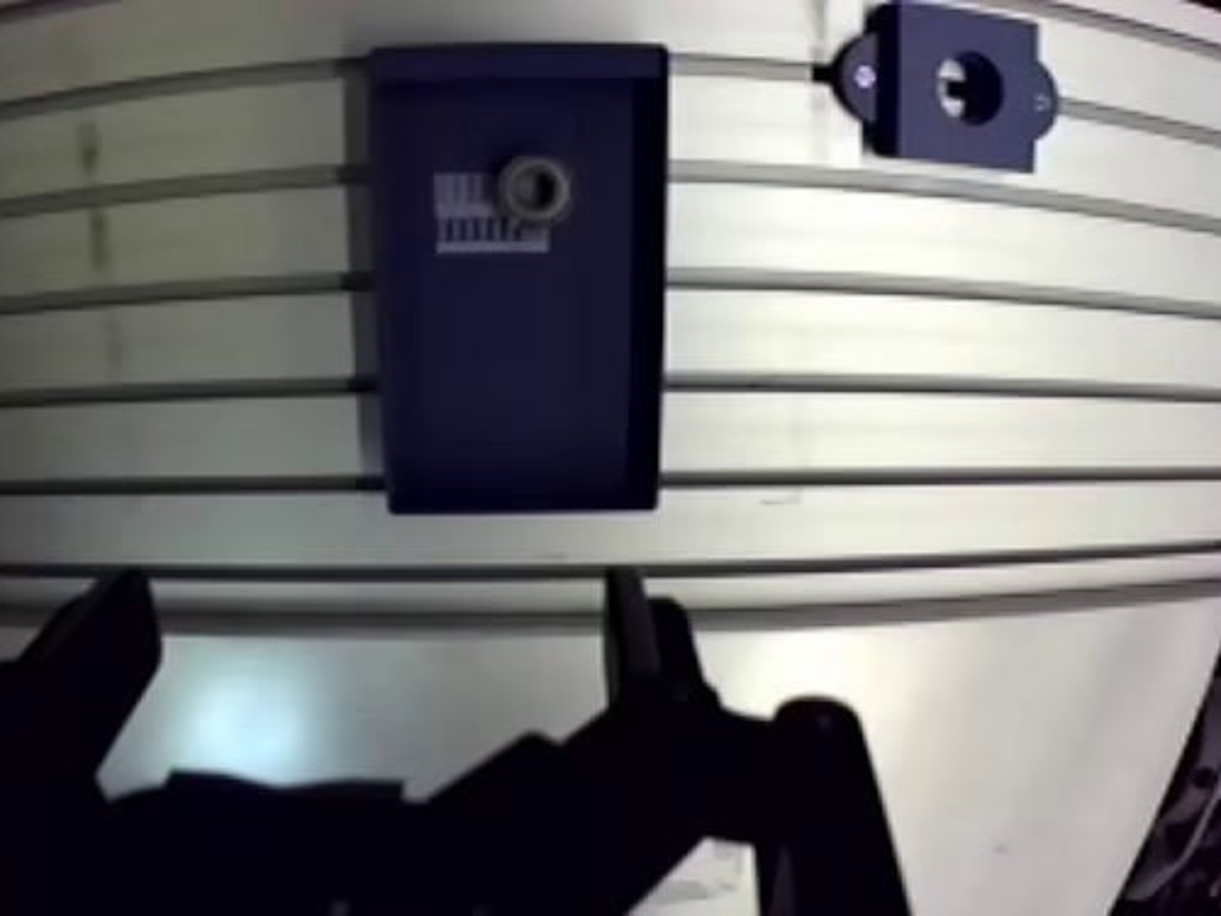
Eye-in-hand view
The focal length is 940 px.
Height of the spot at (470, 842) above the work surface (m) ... 0.36
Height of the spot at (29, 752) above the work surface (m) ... 0.34
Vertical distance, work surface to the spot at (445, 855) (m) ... 0.36
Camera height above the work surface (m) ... 0.43
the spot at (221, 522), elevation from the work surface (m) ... 0.00
